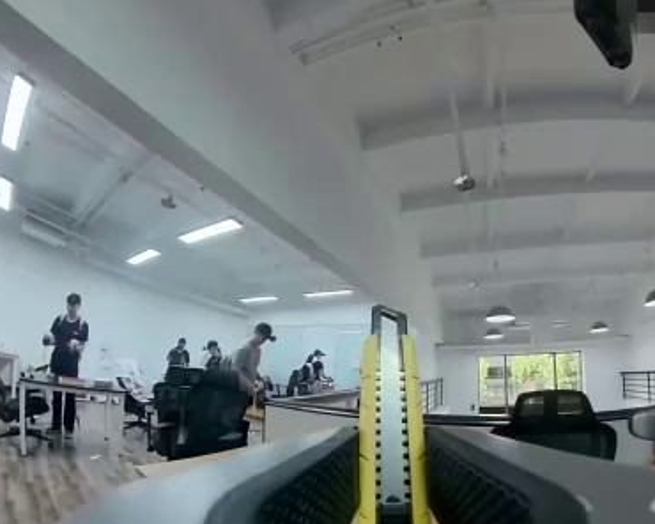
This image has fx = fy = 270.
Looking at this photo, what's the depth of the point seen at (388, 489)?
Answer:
0.08 metres
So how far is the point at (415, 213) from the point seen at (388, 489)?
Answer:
4.21 metres
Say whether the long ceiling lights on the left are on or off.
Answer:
The long ceiling lights on the left are on.
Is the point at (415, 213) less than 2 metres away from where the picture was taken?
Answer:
no
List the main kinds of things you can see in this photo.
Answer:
People, office chairs, tables, ceiling lights, a window, yellow gripper parts
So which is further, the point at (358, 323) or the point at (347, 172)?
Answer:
the point at (358, 323)
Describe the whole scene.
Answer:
This is a bright, open indoor workspace with white walls, exposed ceiling beams and wood-look flooring. Several people in dark caps stand or work around tables and black office chairs on the left, while a window on the right shows greenery outside. A yellow and black gripper reaches up in the foreground.
